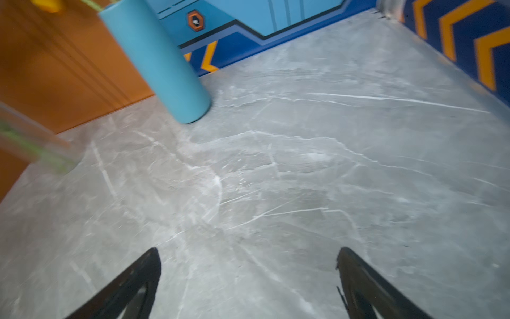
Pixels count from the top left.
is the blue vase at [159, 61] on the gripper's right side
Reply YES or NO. NO
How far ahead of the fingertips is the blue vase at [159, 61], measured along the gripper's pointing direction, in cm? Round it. approximately 29 centimeters
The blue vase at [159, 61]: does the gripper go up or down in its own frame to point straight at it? up
